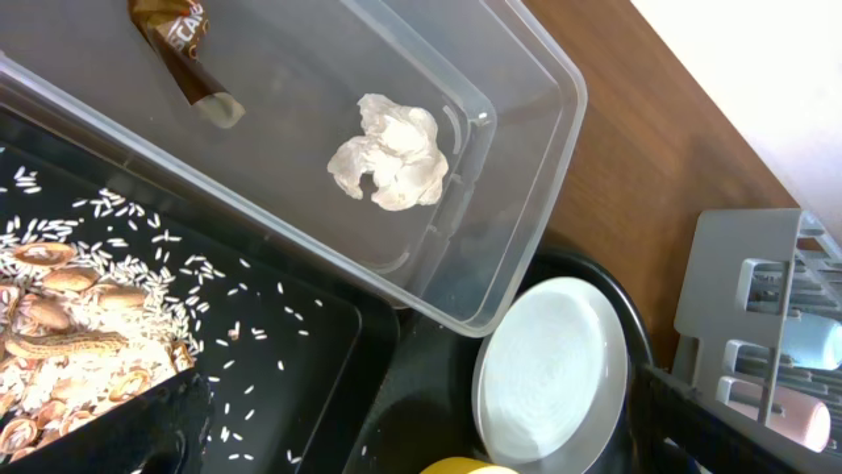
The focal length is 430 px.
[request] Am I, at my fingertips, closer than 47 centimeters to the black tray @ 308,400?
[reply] Yes.
